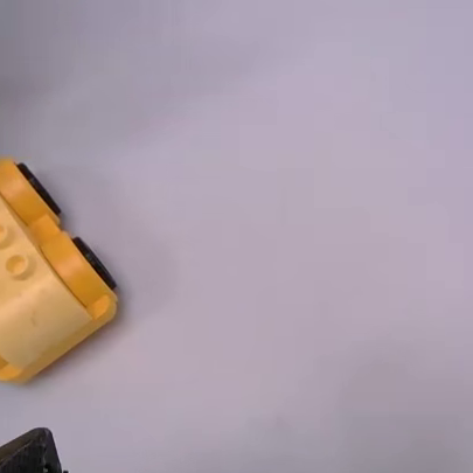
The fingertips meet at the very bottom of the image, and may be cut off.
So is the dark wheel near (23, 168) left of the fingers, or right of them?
Left
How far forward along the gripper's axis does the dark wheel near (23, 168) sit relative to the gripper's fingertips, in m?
0.126 m
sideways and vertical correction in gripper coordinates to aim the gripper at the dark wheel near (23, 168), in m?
Left by 0.110 m; up by 0.033 m
